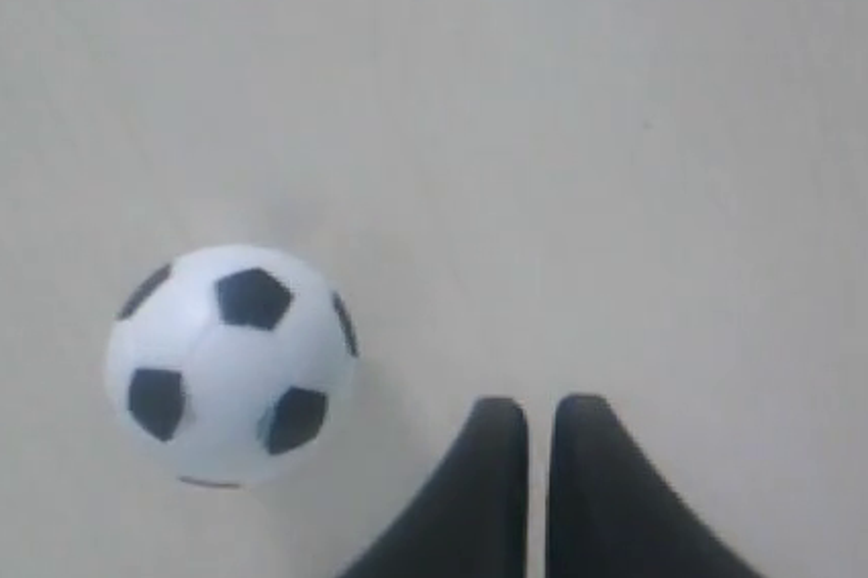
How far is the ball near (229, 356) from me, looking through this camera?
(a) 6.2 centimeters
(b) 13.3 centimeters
b
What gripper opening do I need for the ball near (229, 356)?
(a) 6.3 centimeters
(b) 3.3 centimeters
b
